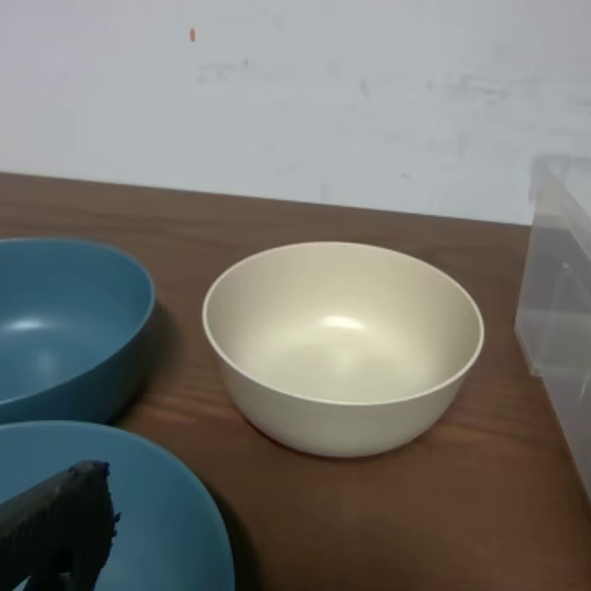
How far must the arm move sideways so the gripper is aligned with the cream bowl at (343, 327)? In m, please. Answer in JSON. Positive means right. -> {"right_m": -0.010}
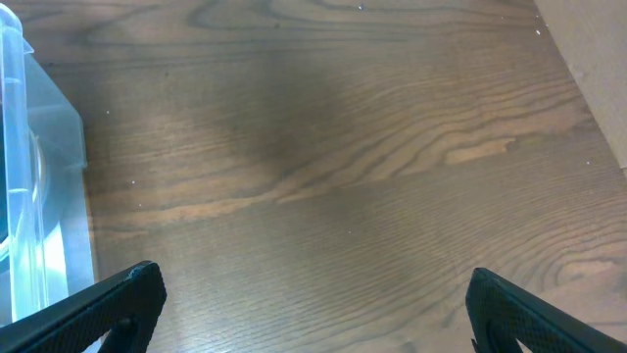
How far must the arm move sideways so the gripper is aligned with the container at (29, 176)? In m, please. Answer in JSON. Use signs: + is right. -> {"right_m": -0.185}
